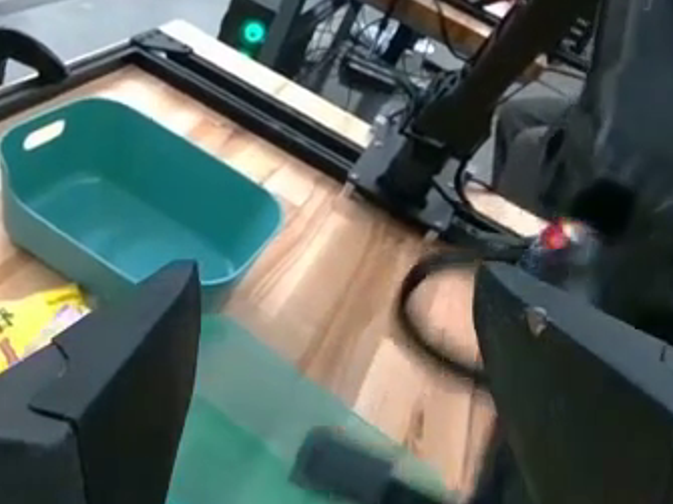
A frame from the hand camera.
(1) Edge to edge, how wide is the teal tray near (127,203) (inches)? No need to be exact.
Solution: 8 inches
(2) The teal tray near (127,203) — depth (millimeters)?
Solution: 583 millimeters
